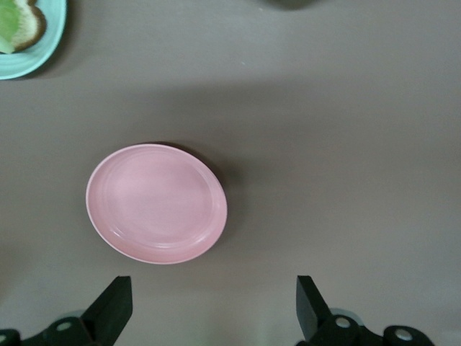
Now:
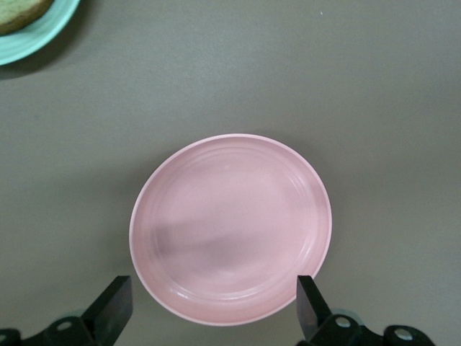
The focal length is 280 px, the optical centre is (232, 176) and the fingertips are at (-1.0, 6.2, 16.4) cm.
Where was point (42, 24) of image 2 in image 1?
[36, 49]
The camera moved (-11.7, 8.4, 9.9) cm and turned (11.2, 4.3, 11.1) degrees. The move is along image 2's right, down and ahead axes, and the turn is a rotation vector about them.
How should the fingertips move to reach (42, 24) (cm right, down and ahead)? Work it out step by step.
Match in image 1: (36, 49)
Lens distortion: small
Corrected for the turn = (36, 49) rotated by (-11.2, -4.3, -11.1) degrees = (-1, 146)
Disparity in y = 146 - 24 = 122 px
Pixels from centre = 146 - 176 = -30 px
Depth = (focal length · move down - pixels from centre · move ahead) / disparity = (280 · 8.4 - (-30) · 9.9) / 122 = (2352 - (-297)) / 122 = 2649 / 122 = 21.7 cm
Right of the camera ≈ -14.9 cm
Down from the camera ≈ -11.8 cm
Offset = (right, down, depth) - fingertips = (-14.9, -11.8, 21.7) - (-1.0, 6.2, 16.4) = (-13.9, -18.0, 5.3) cm
Between the fingers? no
